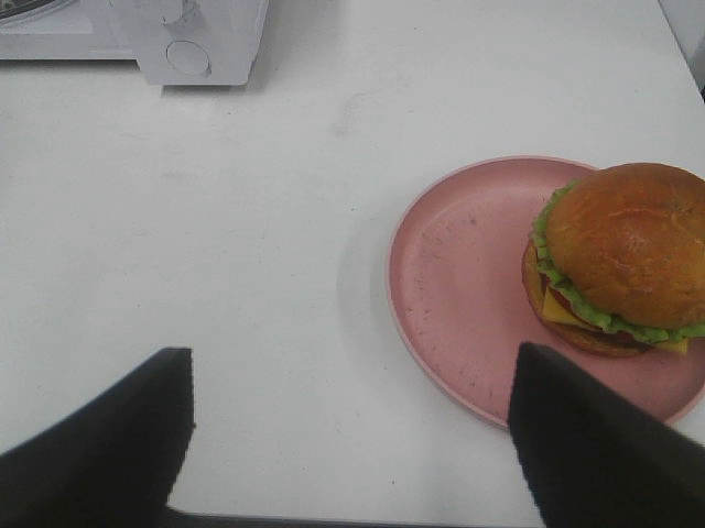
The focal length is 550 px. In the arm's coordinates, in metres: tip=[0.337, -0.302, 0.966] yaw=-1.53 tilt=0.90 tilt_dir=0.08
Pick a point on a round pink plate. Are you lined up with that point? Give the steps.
Round pink plate: at (463, 298)
Spot straight below the gripper: (360, 500)
Offset right in the picture ≈ 0.073 m
Offset up in the picture ≈ 0.126 m
Picture right, in the arm's axes = (cos(yaw), sin(yaw)) = (cos(-1.53), sin(-1.53)) = (0.041, -0.999)
Picture up, in the arm's axes = (-sin(yaw), cos(yaw)) = (0.999, 0.041)
Move = offset right × picture right + offset up × picture up = 0.073 × (0.041, -0.999) + 0.126 × (0.999, 0.041) = (0.129, -0.068) m
New position = tip + move = (0.337, -0.302) + (0.129, -0.068) = (0.466, -0.370) m
Length of the move = √(0.129² + (-0.068)²) = 0.146 m
Lined up (within 0.02 m)? 0.146 ≥ 0.02, so no
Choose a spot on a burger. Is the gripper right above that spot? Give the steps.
Burger: at (622, 259)
Spot straight below the gripper: (360, 500)
Offset right in the picture ≈ 0.137 m
Offset up in the picture ≈ 0.103 m
Picture right, in the arm's axes = (cos(yaw), sin(yaw)) = (cos(-1.53), sin(-1.53)) = (0.041, -0.999)
Picture up, in the arm's axes = (-sin(yaw), cos(yaw)) = (0.999, 0.041)
Move = offset right × picture right + offset up × picture up = 0.137 × (0.041, -0.999) + 0.103 × (0.999, 0.041) = (0.109, -0.133) m
New position = tip + move = (0.337, -0.302) + (0.109, -0.133) = (0.446, -0.435) m
Length of the move = √(0.109² + (-0.133)²) = 0.172 m
Lined up (within 0.02 m)? 0.172 ≥ 0.02, so no
